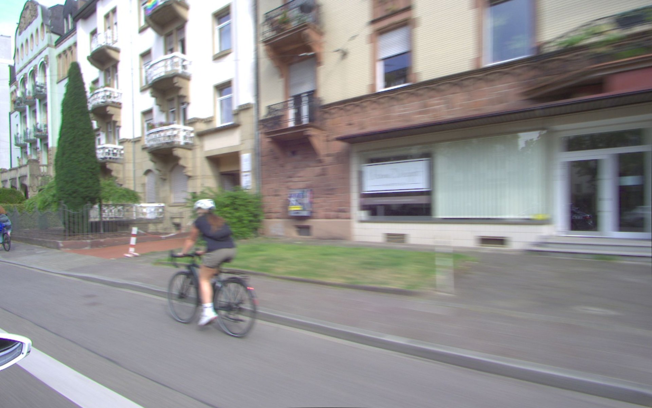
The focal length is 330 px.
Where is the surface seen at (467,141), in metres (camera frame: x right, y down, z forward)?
(4.22, -1.98, 9.97)

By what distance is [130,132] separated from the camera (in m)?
21.8

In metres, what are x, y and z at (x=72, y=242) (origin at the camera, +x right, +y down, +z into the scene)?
(-9.70, 1.18, 12.76)

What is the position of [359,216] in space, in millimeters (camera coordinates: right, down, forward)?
(1206, 208, 12082)

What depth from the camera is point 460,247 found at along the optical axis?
10.1m

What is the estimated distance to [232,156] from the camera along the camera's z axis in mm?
17107

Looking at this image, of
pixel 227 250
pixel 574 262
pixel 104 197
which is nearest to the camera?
pixel 227 250

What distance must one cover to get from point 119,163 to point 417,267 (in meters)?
22.0

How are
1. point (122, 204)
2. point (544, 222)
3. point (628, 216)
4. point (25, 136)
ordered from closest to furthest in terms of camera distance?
point (544, 222)
point (628, 216)
point (122, 204)
point (25, 136)

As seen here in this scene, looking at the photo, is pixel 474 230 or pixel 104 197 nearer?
pixel 474 230

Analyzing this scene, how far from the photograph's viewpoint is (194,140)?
17.4m

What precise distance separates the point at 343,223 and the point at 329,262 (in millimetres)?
5077

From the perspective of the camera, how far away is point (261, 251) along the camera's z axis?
962 cm

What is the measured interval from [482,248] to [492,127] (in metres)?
3.35

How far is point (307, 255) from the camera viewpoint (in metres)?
8.55

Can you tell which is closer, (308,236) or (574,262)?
(574,262)

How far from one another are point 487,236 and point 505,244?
0.50 metres

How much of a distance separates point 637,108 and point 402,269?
684cm

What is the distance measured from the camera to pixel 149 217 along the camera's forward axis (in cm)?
2135

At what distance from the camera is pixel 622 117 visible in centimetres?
794

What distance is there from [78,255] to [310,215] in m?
7.97

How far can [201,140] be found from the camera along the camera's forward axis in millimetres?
17190

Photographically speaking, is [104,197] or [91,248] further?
[104,197]
